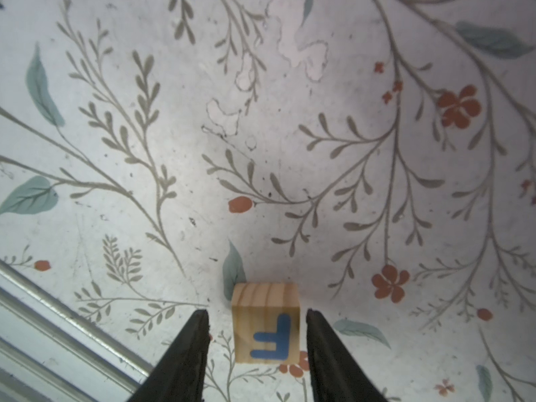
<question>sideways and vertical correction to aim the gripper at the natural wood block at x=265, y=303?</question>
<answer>0.4 centimetres right, 0.8 centimetres up</answer>
